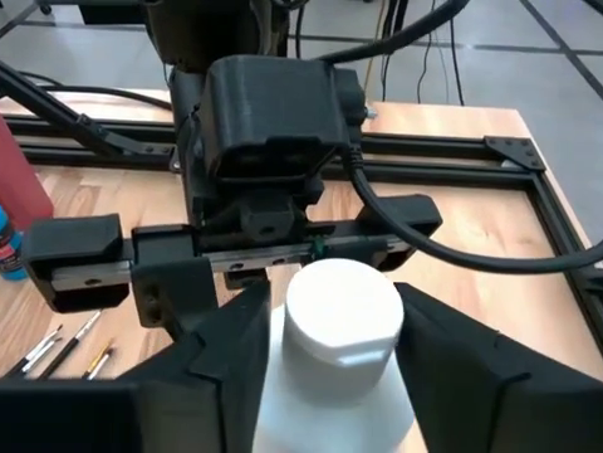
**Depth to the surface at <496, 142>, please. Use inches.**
Approximately 20.5 in.

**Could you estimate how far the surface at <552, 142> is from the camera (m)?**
Approximately 2.032 m.

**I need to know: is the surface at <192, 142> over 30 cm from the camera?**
No.

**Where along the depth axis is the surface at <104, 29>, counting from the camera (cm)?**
Approximately 257.9 cm.

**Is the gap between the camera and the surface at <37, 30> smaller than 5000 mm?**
Yes.

